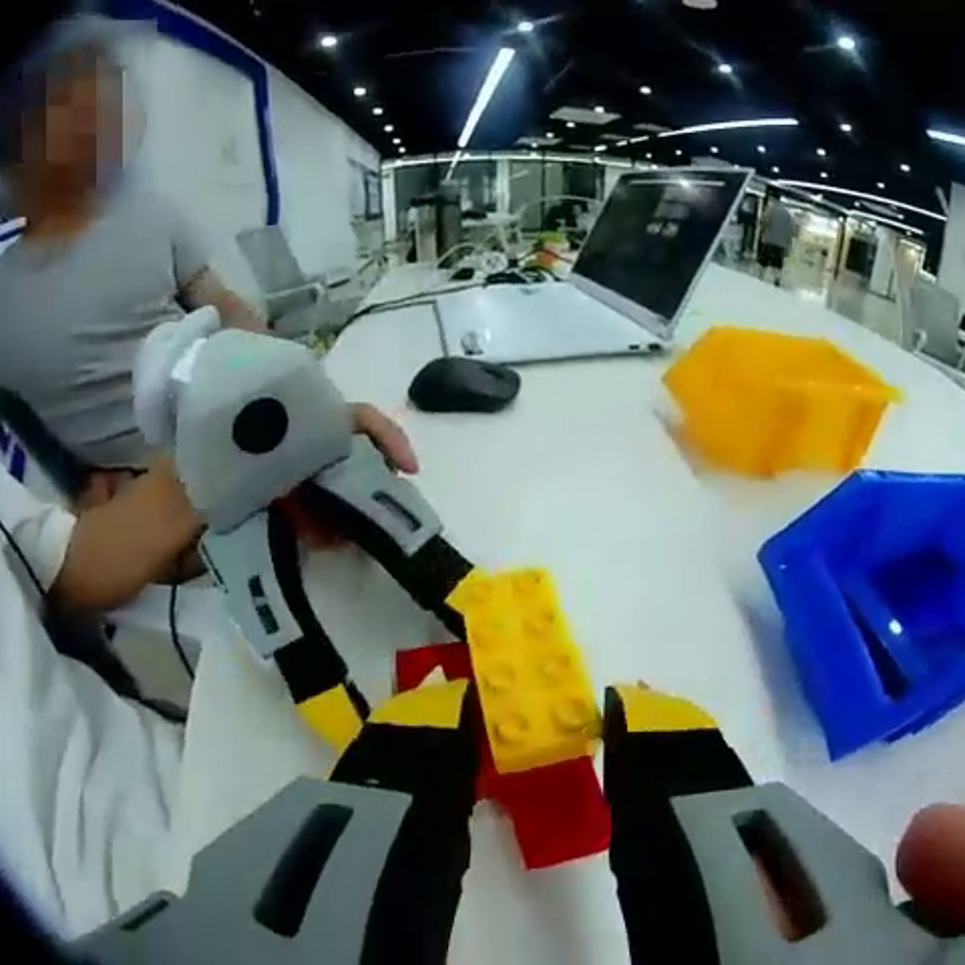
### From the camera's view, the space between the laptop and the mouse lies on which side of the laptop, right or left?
left

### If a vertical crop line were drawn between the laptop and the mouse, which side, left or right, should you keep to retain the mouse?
left

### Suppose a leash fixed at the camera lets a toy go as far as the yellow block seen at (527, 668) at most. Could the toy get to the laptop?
no

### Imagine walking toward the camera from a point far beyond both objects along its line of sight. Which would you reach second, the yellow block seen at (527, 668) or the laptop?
the yellow block

